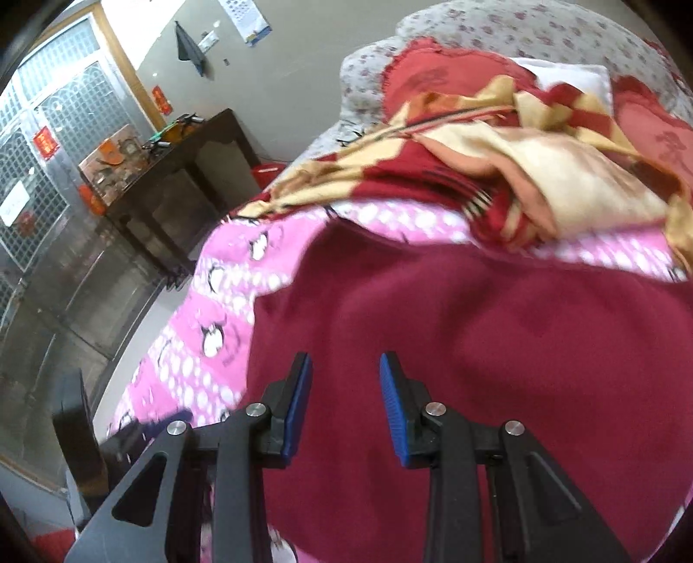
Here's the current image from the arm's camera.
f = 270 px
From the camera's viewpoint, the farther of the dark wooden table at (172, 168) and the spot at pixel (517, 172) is the dark wooden table at (172, 168).
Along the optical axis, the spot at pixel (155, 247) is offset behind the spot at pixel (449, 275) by 153.4 centimetres.
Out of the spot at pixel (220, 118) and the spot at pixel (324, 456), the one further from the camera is the spot at pixel (220, 118).
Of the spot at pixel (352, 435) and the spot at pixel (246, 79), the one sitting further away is the spot at pixel (246, 79).
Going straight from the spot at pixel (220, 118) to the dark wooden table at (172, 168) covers 43.3 centimetres.
